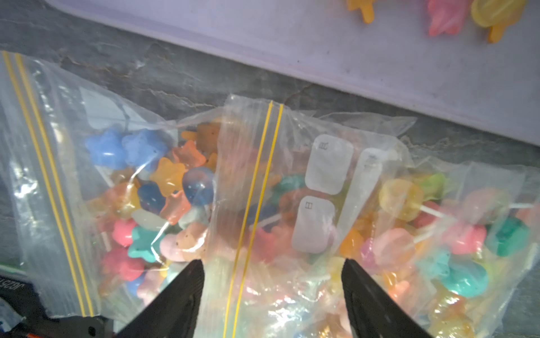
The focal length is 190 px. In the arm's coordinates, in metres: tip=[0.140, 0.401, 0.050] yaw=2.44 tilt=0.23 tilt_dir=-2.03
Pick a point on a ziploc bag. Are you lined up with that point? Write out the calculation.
Ziploc bag: pixel (111, 170)
Where the gripper would land: (272, 257)
Error right in the picture: about -0.098 m
Error up in the picture: about 0.042 m
Picture right, in the arm's axes = (cos(yaw), sin(yaw)) = (cos(2.44), sin(2.44)) = (-0.764, 0.645)
Picture up, in the arm's axes = (-sin(yaw), cos(yaw)) = (-0.645, -0.764)
Move = error right * picture right + error up * picture up = -0.098 * (-0.764, 0.645) + 0.042 * (-0.645, -0.764) = (0.048, -0.095) m
Goal = tip + move = (0.140, 0.401) + (0.048, -0.095) = (0.188, 0.306) m
Distance to move = sqrt(0.048^2 + (-0.095)^2) = 0.106 m
Lined up (within 0.02 m)? 0.106 >= 0.02, so no
